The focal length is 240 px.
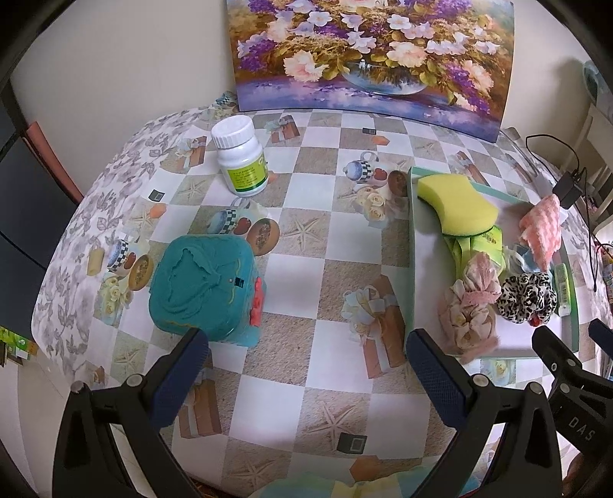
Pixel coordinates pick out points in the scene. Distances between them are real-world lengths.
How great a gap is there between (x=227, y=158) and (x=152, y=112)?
0.585 metres

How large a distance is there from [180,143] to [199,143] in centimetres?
3.7

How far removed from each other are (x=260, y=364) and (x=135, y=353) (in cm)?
16.1

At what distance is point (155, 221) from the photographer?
0.296 meters

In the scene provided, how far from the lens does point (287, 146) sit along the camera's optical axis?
35.1 centimetres

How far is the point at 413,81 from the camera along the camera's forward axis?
31.9 cm

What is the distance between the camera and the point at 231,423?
0.177 metres

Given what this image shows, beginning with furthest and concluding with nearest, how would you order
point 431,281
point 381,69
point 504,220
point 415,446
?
point 381,69 > point 504,220 > point 431,281 > point 415,446

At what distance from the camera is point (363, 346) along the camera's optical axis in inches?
8.16

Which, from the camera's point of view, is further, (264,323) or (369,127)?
(369,127)

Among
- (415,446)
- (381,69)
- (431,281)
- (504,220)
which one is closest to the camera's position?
(415,446)

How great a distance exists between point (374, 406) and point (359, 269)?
140 millimetres

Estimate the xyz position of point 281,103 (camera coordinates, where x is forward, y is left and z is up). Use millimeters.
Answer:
(412, 50, 338)

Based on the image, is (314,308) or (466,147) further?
(466,147)

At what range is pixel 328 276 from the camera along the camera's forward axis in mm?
244

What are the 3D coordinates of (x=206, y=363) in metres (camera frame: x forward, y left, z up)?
(0.207, 0.100, -0.101)

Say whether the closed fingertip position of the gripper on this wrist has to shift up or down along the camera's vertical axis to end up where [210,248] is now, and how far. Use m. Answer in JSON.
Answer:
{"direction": "up", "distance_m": 0.045}

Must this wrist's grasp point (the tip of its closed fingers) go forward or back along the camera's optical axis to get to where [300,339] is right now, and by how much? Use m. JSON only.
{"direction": "forward", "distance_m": 0.084}

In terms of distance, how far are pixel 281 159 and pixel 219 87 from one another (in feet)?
1.186

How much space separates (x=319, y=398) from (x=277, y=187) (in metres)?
0.263

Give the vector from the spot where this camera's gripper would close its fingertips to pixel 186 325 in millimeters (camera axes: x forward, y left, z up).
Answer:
(10, 80, -8)

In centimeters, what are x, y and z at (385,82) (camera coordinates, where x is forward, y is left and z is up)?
(33.8, -15.5, 35.1)

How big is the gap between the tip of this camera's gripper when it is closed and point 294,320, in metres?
0.097

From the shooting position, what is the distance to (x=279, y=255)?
0.849ft

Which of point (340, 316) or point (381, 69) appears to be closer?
point (340, 316)

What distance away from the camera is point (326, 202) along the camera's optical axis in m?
0.288

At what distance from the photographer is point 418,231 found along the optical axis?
25.5 cm
